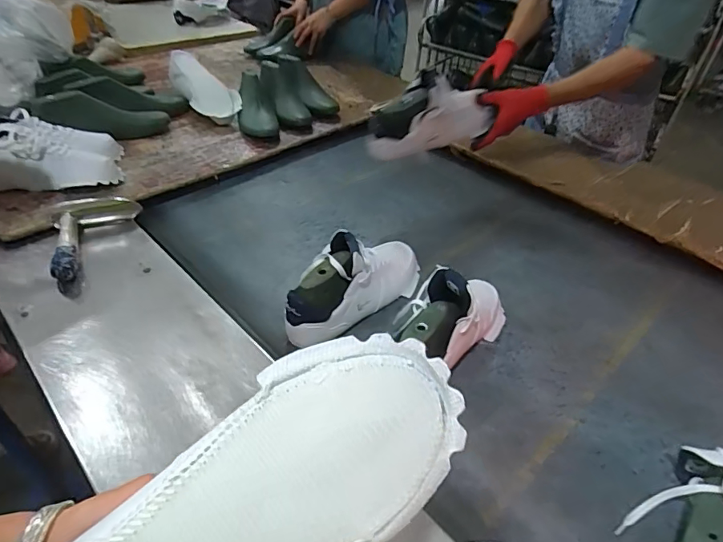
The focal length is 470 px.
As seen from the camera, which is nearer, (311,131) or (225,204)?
(225,204)

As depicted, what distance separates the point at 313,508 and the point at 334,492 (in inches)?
0.51

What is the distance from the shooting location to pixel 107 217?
2.751ft

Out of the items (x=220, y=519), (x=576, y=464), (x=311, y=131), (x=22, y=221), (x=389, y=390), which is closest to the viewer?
(x=220, y=519)

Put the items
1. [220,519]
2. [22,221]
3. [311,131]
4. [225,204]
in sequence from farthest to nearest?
[311,131], [225,204], [22,221], [220,519]

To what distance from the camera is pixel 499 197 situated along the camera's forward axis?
1017mm

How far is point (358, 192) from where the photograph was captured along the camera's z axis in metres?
1.008

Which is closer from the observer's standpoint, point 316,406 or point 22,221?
point 316,406

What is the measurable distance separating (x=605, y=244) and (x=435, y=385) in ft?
2.508

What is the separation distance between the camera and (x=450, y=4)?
1.825 meters

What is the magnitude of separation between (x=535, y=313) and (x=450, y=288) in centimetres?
23.1

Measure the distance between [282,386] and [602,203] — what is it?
93.6 centimetres

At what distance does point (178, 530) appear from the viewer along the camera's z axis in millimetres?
232

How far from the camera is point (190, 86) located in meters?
1.178

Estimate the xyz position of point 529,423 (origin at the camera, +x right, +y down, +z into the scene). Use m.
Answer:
(0.220, 0.200, 0.614)

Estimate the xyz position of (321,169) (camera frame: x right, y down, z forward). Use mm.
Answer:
(-94, -241, 1112)

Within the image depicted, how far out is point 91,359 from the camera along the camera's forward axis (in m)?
0.612

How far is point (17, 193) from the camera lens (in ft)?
2.817

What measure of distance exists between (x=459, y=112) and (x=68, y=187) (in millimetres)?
748

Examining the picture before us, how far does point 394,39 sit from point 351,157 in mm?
690

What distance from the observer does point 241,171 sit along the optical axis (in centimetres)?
104.7

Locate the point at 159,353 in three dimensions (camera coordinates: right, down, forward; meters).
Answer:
(-0.268, 0.110, 0.624)

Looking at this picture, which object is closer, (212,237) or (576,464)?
(576,464)
